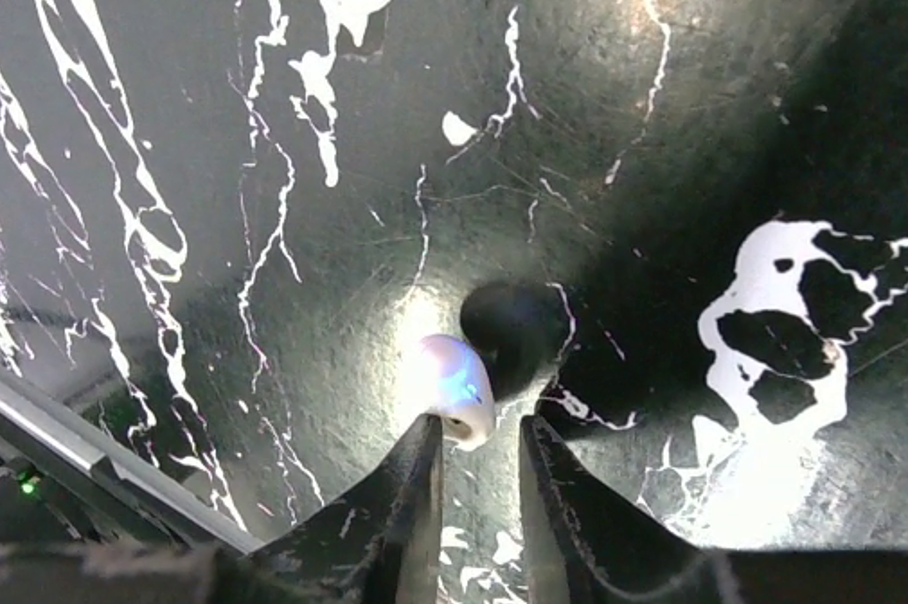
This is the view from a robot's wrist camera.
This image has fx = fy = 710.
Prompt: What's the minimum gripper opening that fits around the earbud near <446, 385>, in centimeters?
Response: 1.4 cm

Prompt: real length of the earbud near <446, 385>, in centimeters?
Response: 2.3 cm

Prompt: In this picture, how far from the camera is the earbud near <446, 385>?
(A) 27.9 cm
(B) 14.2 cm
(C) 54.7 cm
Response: B

